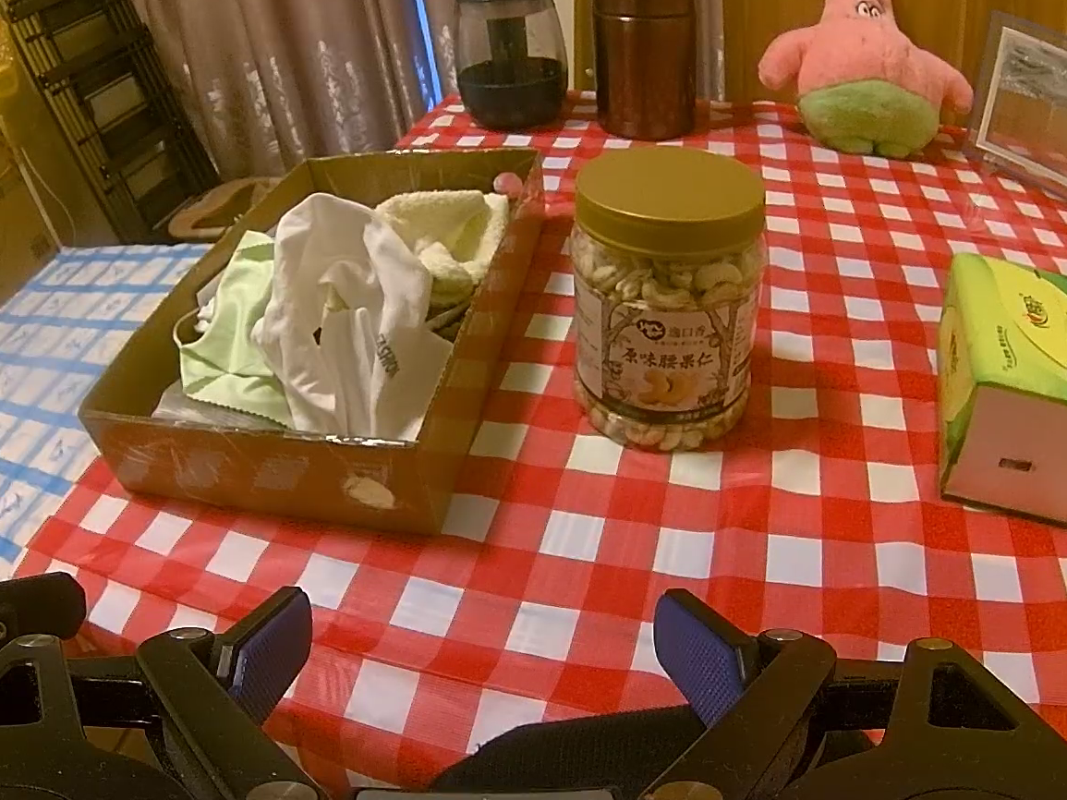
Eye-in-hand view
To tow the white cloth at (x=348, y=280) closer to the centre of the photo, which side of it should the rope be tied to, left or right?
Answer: right
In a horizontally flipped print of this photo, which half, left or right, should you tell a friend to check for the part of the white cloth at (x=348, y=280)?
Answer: right
